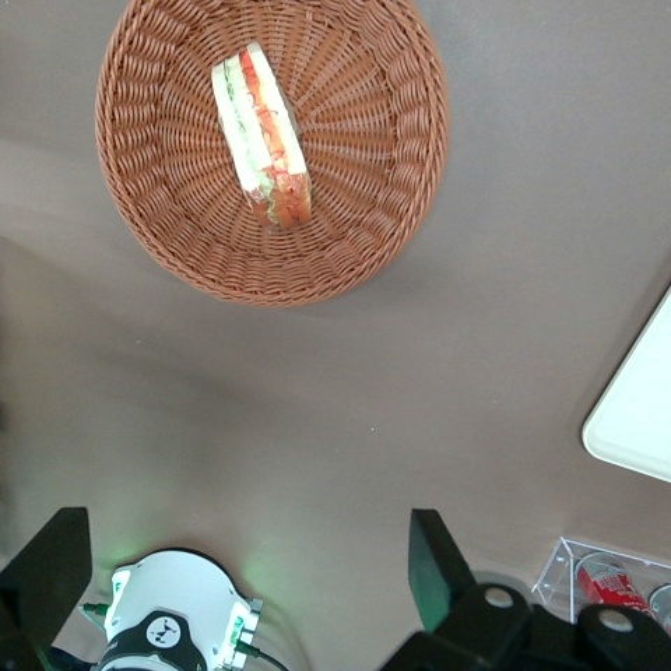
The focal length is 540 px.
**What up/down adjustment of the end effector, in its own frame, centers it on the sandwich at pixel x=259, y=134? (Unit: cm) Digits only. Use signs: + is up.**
+16.4

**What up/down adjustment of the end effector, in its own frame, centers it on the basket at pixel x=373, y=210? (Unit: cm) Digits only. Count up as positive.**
+11.7

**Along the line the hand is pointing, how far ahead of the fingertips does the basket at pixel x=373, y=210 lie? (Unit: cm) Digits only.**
36.0

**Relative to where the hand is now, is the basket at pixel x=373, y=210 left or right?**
right

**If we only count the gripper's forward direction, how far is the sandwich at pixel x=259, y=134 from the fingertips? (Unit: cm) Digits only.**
26.7

